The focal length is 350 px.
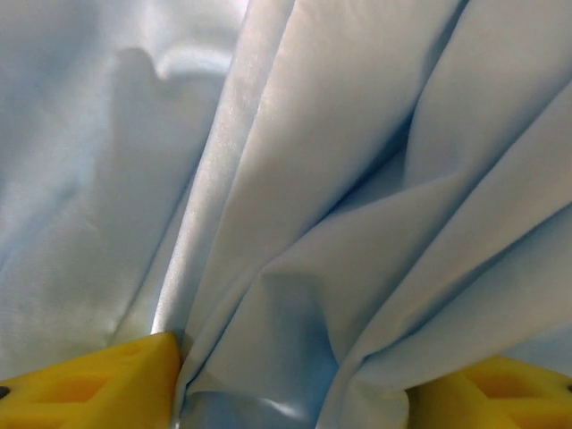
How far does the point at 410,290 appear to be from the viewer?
0.08m

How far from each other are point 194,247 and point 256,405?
4.6 centimetres

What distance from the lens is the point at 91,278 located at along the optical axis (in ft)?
0.34

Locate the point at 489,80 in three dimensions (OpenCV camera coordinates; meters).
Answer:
(0.045, -0.031, 0.078)

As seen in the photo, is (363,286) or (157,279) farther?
(157,279)

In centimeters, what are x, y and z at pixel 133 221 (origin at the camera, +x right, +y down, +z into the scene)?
(-4.6, 0.1, 10.5)

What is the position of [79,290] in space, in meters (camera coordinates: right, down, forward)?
(-0.061, 0.022, 0.103)

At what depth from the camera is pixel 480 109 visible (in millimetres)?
78

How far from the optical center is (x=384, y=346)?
81 millimetres

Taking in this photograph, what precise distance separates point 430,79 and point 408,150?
18 millimetres

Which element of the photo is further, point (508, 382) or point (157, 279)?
point (157, 279)

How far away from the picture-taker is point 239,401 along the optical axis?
0.10 meters

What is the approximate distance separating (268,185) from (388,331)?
0.146 ft

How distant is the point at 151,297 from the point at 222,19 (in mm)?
82

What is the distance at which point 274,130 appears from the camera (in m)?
0.09

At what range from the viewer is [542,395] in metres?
0.07

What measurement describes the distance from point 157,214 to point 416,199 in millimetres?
72

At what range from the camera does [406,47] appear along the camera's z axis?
84 mm

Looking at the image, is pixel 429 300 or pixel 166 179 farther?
pixel 166 179

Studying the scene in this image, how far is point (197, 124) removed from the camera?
0.10m

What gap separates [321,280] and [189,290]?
37mm
